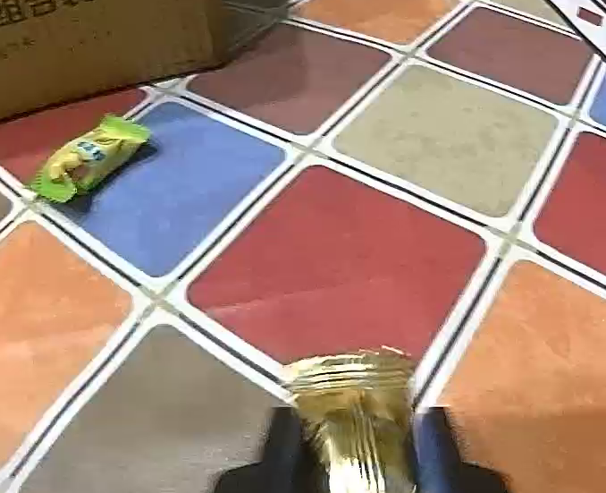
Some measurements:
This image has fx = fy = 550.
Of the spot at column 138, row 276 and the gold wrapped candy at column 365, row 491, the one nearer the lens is the gold wrapped candy at column 365, row 491.
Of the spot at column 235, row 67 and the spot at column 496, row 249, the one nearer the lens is the spot at column 496, row 249.
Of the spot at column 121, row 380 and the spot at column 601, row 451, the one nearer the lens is the spot at column 601, row 451.
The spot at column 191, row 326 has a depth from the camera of 15.0 centimetres.
